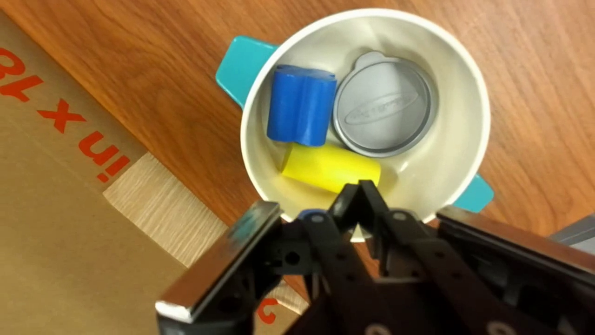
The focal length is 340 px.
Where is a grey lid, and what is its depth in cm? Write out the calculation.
Position in the image: (385, 106)
Edges: (371, 156), (398, 57)
Span in the image = √((398 − 371)² + (156 − 57)²) = 103 px
Physical span ≈ 6.4 cm
Distance = focal length × physical span ÷ span in the image = 340 × 6.4 ÷ 103 = 21.1 cm
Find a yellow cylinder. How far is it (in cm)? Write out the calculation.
Position in the image: (327, 166)
Edges: (325, 188), (338, 147)
Span in the image = √((338 − 325)² + (188 − 147)²) = 43 px
Physical span ≈ 2.8 cm
Distance = focal length × physical span ÷ span in the image = 340 × 2.8 ÷ 43 = 22.1 cm
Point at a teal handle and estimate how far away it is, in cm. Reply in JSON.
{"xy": [248, 52], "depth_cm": 21.7}
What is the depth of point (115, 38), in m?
0.221
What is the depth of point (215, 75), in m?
0.223
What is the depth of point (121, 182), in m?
0.252
